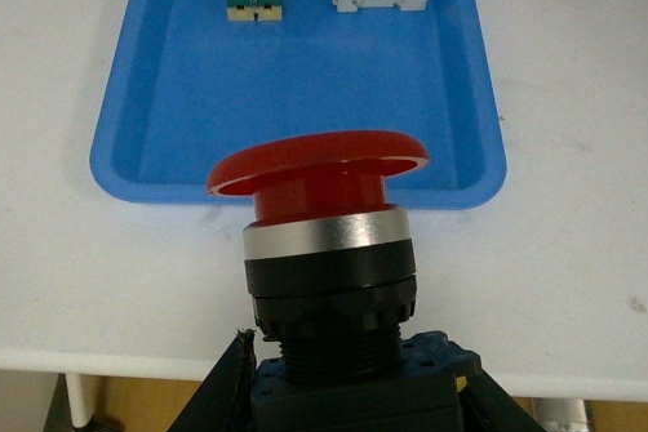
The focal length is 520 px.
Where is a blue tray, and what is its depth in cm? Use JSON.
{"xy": [205, 87], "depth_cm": 39.2}
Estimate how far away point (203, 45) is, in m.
0.410
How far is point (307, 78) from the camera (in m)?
0.396
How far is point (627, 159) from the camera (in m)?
0.366
